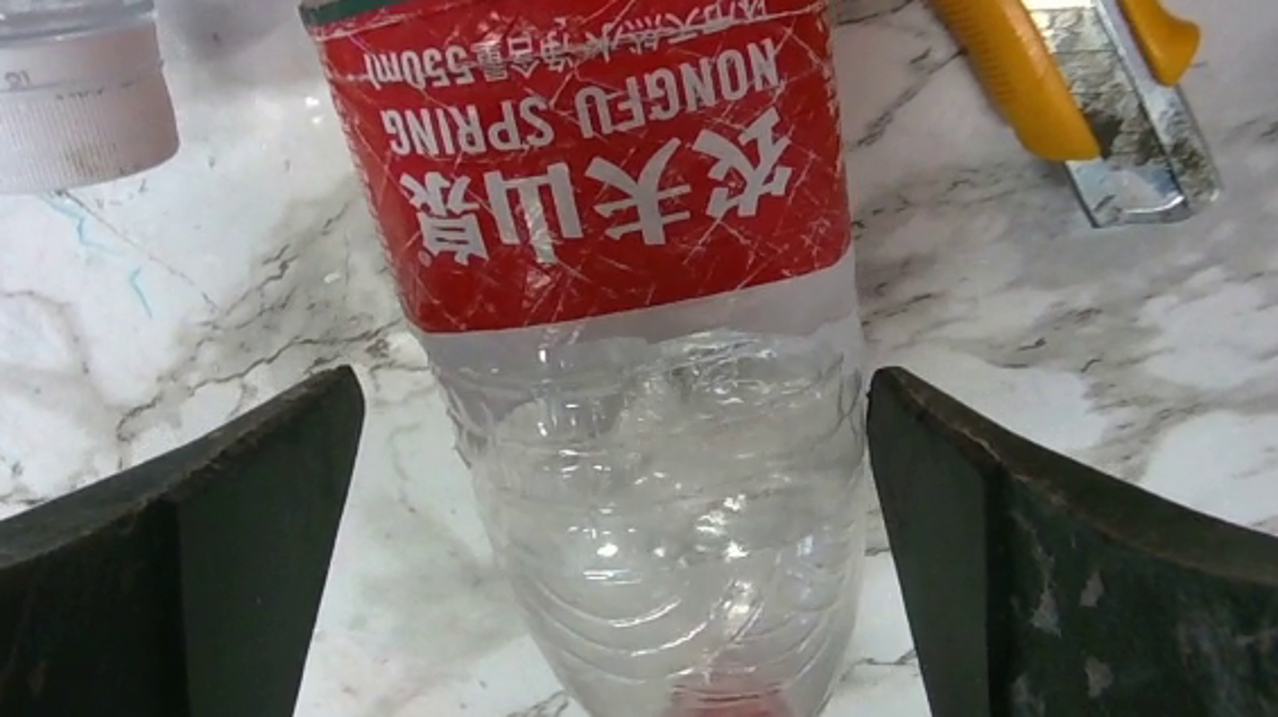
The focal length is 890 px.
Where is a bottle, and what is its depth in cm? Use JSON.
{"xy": [580, 163], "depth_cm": 10.7}
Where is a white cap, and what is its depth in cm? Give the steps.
Location: (57, 114)
Endpoints: (35, 42), (60, 189)
Size in the image = √((60 − 35)² + (189 − 42)²) = 149 px
Real size ≈ 2.0 cm
Distance = focal length × real size / size in the image = 890 × 2.0 / 149 = 11.9 cm
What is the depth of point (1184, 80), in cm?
14.6
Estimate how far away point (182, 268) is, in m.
0.182
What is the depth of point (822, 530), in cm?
13.8
